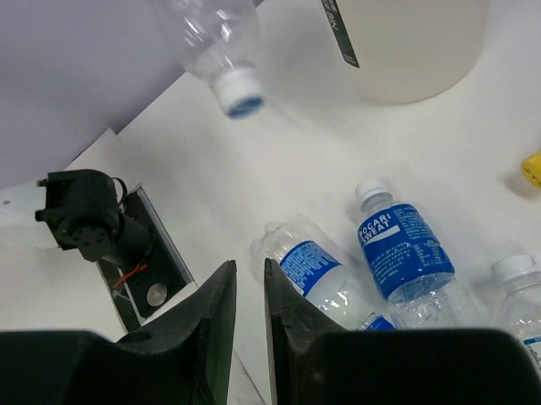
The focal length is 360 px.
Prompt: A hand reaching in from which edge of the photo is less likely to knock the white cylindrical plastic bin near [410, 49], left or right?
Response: left

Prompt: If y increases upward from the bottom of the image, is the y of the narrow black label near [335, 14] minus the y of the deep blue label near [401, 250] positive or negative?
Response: positive

